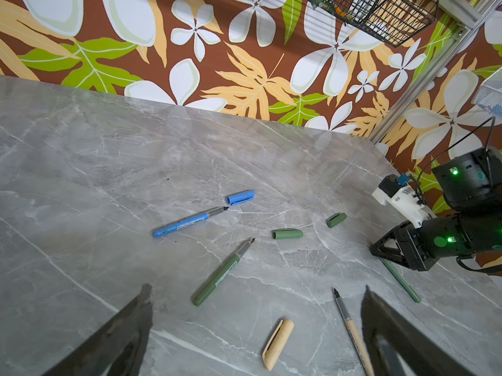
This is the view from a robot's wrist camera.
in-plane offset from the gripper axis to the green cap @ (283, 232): 47 mm to the right, 143 mm down
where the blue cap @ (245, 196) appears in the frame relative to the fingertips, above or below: above
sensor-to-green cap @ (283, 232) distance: 362 mm
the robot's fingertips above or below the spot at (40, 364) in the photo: above
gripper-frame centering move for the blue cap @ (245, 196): 18 mm to the left, 103 mm down
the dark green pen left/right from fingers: 40 mm to the left
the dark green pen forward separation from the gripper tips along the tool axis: 152 mm
